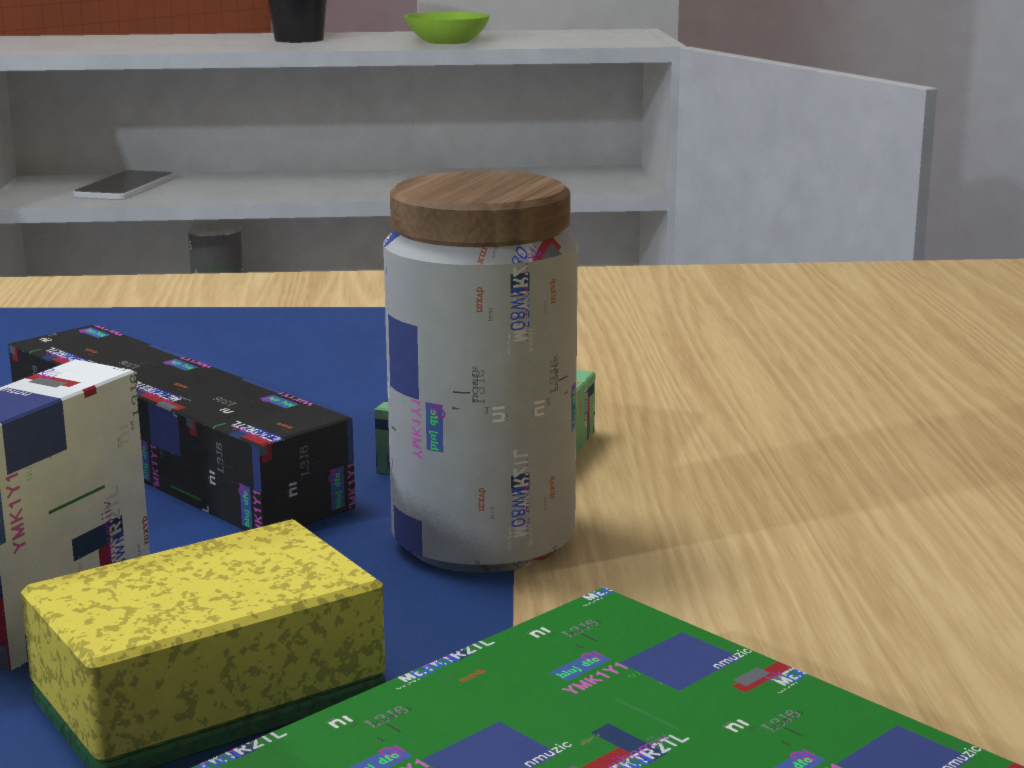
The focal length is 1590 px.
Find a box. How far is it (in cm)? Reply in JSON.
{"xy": [217, 431], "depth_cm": 61.2}
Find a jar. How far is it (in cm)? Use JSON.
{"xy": [481, 368], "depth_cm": 54.7}
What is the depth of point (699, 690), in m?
0.44
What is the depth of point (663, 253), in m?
1.96
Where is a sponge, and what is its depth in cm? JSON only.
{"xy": [201, 644], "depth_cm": 45.1}
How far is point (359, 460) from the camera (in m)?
0.69
